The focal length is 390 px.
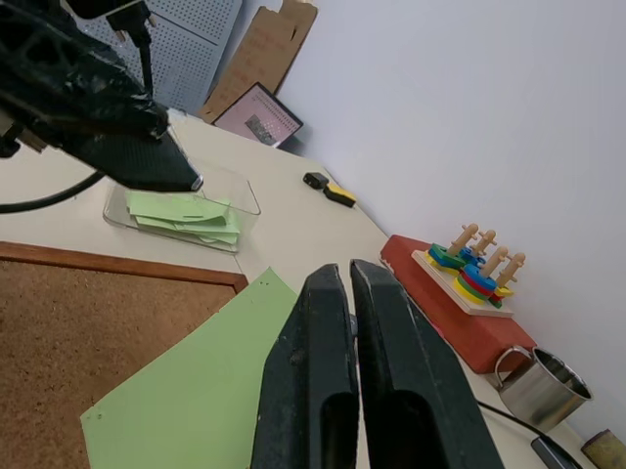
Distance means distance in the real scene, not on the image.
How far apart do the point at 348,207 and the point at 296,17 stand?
2.273 feet

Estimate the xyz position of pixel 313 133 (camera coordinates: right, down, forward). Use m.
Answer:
(0.013, -0.261, 0.994)

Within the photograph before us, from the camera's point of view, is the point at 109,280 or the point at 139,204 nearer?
the point at 109,280

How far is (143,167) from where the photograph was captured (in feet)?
0.425

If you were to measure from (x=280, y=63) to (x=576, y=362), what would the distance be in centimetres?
103.4

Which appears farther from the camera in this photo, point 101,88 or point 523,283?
point 523,283

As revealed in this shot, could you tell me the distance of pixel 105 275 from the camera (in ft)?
0.947

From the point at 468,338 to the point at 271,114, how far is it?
789 millimetres

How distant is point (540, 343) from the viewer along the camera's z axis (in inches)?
21.96

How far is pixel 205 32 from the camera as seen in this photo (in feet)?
4.311

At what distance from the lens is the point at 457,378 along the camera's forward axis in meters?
0.062

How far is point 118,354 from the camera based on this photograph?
0.239 meters

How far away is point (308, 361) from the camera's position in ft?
0.204

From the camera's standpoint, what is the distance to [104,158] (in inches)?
4.97

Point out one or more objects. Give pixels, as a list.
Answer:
- note [197, 401]

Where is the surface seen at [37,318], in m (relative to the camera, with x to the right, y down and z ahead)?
(-0.165, 0.051, 0.233)

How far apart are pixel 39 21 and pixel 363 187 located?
0.771m
